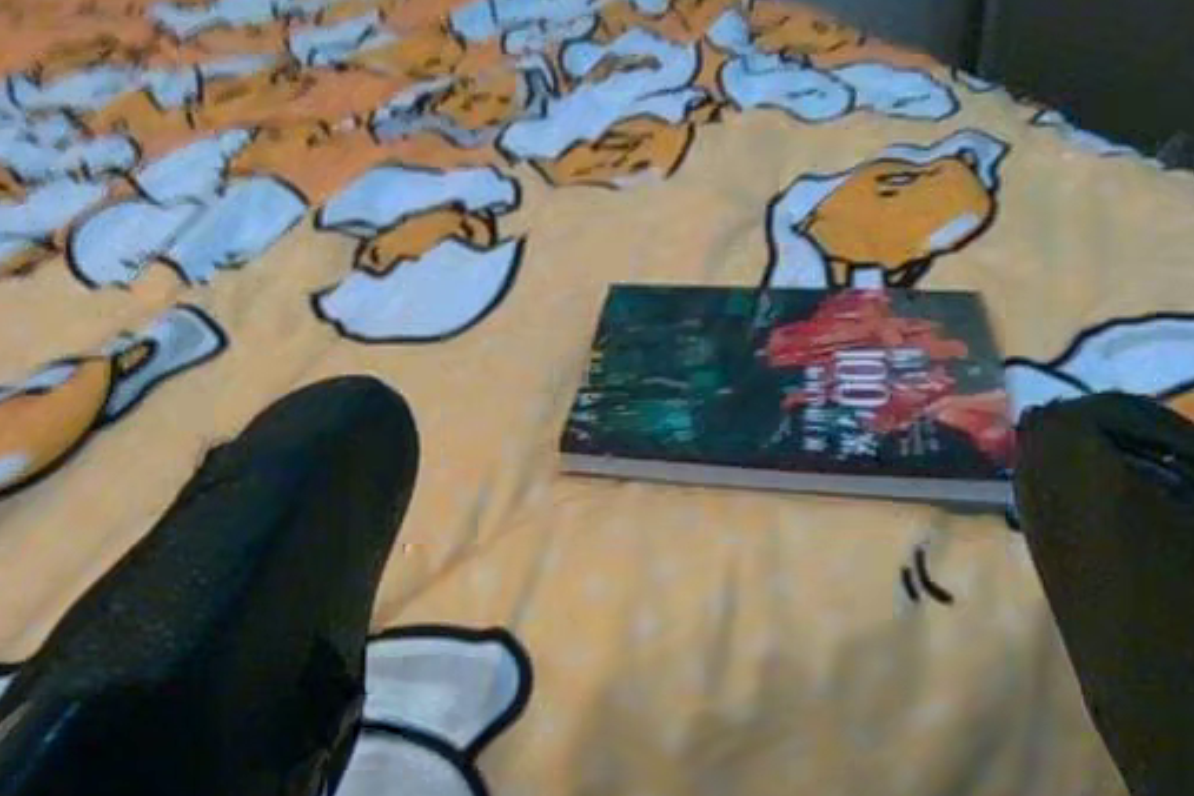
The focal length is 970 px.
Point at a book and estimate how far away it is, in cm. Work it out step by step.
Pixel: (860, 392)
Opposite edges: (588, 369), (1006, 402)
Apparent span = sqrt((1006 - 588)^2 + (402 - 369)^2) = 419 px
Actual span: about 19.7 cm
Depth = focal length * actual span / apparent span = 970 * 19.7 / 419 = 45.6 cm
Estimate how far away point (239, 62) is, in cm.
100.9
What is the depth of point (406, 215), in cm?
65.6
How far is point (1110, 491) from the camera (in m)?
0.084
